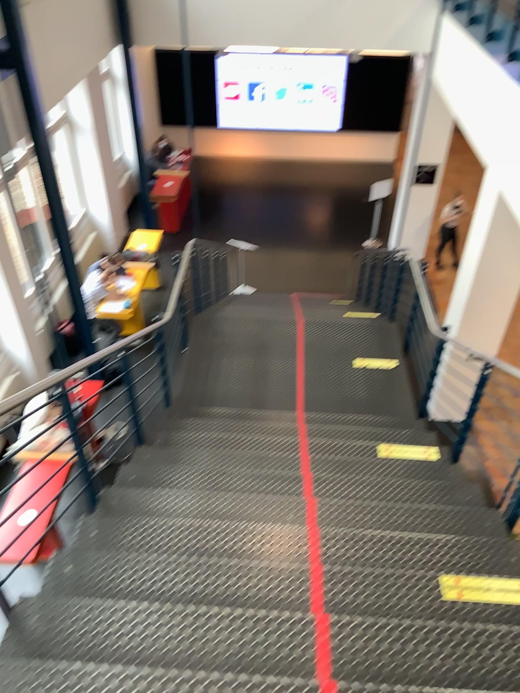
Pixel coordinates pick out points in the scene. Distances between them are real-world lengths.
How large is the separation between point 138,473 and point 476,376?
2.12 m

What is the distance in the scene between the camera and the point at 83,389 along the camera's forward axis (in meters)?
3.08

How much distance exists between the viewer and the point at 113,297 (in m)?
2.97

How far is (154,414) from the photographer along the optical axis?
464cm

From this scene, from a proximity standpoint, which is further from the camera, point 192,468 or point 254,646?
point 192,468

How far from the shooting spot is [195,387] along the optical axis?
496 centimetres

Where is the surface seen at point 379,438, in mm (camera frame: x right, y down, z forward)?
(907, 750, 4301)

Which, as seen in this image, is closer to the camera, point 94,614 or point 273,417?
point 94,614

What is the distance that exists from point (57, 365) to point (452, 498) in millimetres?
2298

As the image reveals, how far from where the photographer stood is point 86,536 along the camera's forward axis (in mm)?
2689

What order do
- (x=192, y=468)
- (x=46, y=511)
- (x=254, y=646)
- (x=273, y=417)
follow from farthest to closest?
(x=273, y=417) → (x=192, y=468) → (x=46, y=511) → (x=254, y=646)

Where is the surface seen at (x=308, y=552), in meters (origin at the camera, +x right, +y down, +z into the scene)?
(0.17, 0.72, 1.93)

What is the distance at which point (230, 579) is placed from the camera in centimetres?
239

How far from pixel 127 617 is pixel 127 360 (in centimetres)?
210

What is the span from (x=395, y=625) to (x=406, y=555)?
1.75 ft

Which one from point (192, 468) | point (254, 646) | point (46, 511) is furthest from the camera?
point (192, 468)

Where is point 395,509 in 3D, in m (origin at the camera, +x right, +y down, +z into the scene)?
(0.74, 0.92, 3.08)

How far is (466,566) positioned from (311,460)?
4.69ft

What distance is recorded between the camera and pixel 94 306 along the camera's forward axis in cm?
293

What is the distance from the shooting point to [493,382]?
3.17 m

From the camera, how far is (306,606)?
7.19ft

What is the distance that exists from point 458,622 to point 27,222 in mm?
2356

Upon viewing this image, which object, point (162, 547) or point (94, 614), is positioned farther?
point (162, 547)
